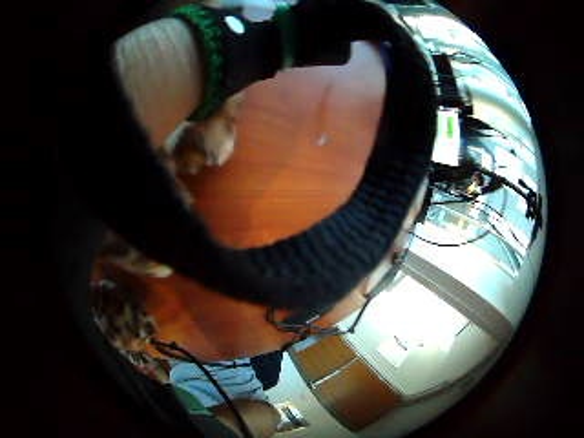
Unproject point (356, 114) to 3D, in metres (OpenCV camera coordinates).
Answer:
(0.070, -0.113, 0.131)

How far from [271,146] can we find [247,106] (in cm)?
3.7

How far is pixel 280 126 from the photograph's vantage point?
10.0 cm

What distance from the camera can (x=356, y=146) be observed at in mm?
146

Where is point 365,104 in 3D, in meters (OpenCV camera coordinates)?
(0.087, -0.133, 0.132)

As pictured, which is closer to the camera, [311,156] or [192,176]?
[192,176]

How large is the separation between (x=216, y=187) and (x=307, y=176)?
0.080 m

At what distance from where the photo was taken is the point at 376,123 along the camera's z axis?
0.496ft

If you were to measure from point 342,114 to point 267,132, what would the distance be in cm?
8.6

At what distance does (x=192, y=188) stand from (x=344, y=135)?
5.90 inches

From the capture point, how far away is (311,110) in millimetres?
106

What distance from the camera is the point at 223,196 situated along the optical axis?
97 mm

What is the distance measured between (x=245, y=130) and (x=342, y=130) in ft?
0.323

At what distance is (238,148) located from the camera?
91 millimetres

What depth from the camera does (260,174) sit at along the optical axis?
106 mm

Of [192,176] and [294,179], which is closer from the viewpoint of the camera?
[192,176]

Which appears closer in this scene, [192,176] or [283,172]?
[192,176]

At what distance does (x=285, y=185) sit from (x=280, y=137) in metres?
0.041

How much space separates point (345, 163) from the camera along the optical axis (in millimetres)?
145

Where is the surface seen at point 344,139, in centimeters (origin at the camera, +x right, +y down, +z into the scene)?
(5.1, -7.7, 13.4)

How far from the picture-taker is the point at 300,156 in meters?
0.117
